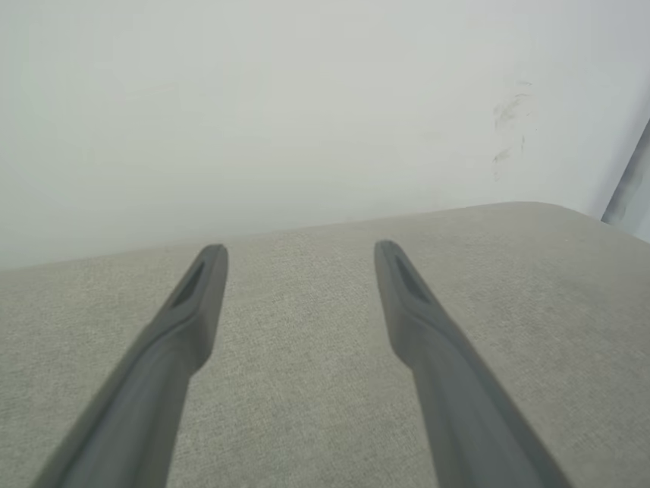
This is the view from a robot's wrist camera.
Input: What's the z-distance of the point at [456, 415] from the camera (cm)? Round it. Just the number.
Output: 6
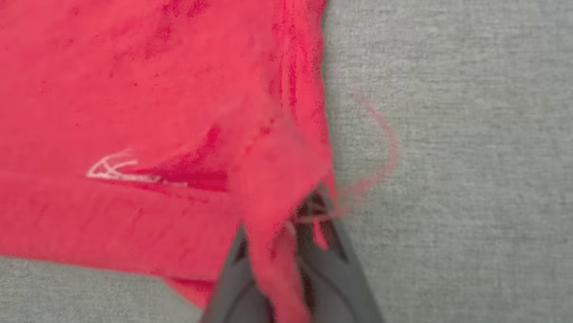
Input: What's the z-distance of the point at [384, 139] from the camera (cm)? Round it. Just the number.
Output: 17
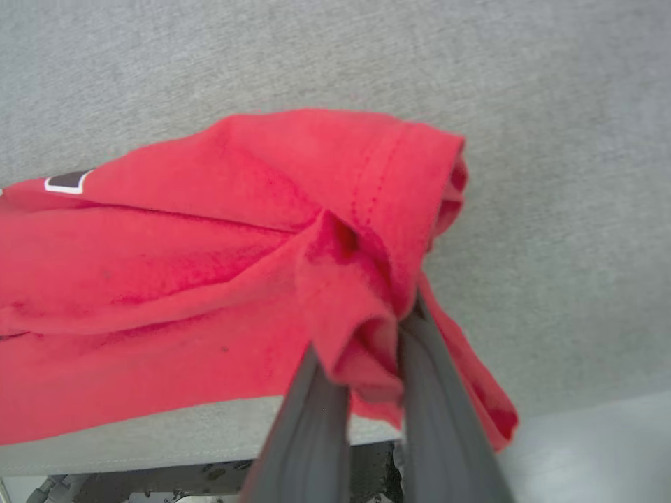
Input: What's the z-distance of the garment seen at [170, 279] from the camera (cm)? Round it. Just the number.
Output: 15
